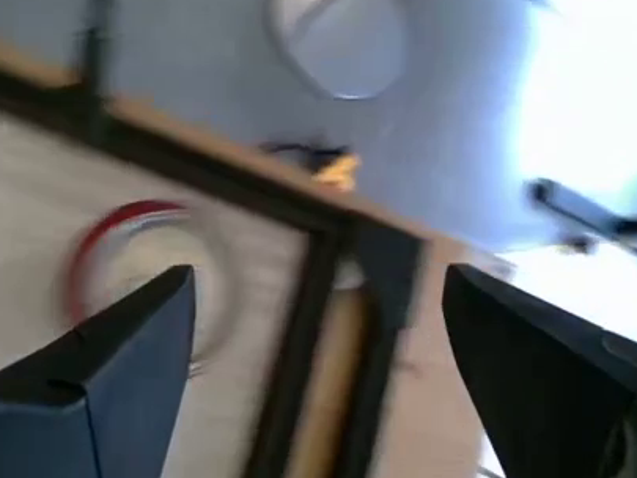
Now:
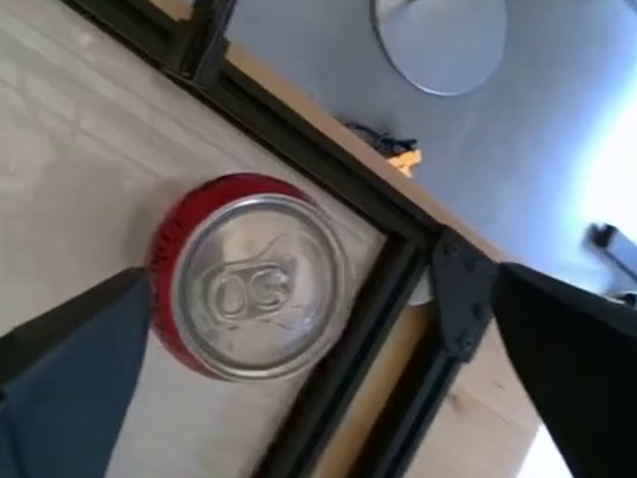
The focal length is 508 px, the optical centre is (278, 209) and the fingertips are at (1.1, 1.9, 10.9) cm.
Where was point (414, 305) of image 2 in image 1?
[349, 289]
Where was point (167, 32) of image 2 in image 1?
[53, 98]
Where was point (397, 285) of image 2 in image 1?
[325, 274]
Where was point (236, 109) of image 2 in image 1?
[140, 154]
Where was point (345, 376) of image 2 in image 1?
[301, 369]
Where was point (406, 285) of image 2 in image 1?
[335, 272]
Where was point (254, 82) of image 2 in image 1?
[146, 129]
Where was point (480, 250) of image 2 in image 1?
[400, 228]
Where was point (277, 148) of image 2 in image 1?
[187, 180]
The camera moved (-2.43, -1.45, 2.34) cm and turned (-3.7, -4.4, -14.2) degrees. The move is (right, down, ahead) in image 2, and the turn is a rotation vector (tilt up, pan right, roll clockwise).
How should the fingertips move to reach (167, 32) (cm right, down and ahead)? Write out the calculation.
In image 1: (53, 98)
Lens distortion: small
Corrected for the turn = (53, 98) rotated by (3.7, 4.4, 14.2) degrees = (131, 20)
Parallax in x = 131 − 167 = -36 px
Pixels from centre = 131 − 278 = -147 px
Depth = (focal length × move right − pixels from centre × move ahead) / parallax = (508 × (-2.43) − (-147) × 2.34) / (-36) = (-1234.44 − (-343.98)) / (-36) = -890.46 / (-36) = 24.7 cm
Right of the camera = (x − centre x) × depth / focal length = (167 − 278) × 24.7 / 508 = -5.4 cm
Down from the camera = (y − centre y) × depth / focal length = (32 − 209) × 24.7 / 508 = -8.6 cm
Offset = (right, down, depth) − fingertips = (-5.4, -8.6, 24.7) − (1.1, 1.9, 10.9) = (-6.5, -10.5, 13.8) cm
Is that point where the fingertips would close? no
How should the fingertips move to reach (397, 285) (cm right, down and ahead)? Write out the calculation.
In image 1: (325, 274)
Lens distortion: small
Corrected for the turn = (325, 274) rotated by (3.7, 4.4, 14.2) degrees = (350, 256)
Parallax in x = 350 − 397 = -47 px
Pixels from centre = 350 − 278 = 72 px
Depth = (focal length × move right − pixels from centre × move ahead) / parallax = (508 × (-2.43) − 72 × 2.34) / (-47) = (-1234.44 − 168.48) / (-47) = -1402.92 / (-47) = 29.8 cm
Right of the camera = (x − centre x) × depth / focal length = (397 − 278) × 29.8 / 508 = 7.0 cm
Down from the camera = (y − centre y) × depth / focal length = (285 − 209) × 29.8 / 508 = 4.5 cm
Offset = (right, down, depth) − fingertips = (7.0, 4.5, 29.8) − (1.1, 1.9, 10.9) = (5.9, 2.6, 18.9) cm
Is that point where the fingertips would close? no
